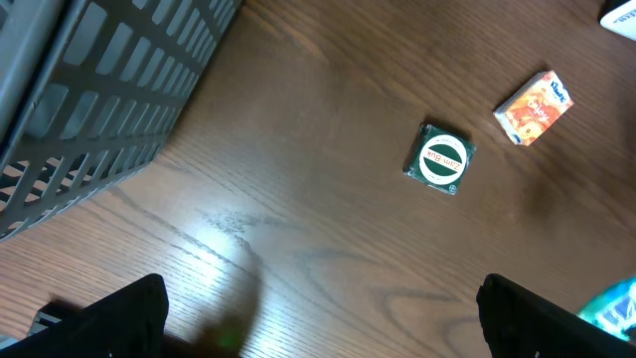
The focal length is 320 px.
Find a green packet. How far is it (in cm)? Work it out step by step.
Pixel: (440, 158)
Endpoints: (428, 184), (450, 133)
Size in pixels = sqrt((450 - 428)^2 + (184 - 133)^2) = 56 px
True size: about 6.2 cm
Depth = focal length * true size / size in pixels = 320 * 6.2 / 56 = 35.4 cm
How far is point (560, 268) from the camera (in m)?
0.423
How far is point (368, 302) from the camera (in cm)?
40.5
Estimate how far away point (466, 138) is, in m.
0.389
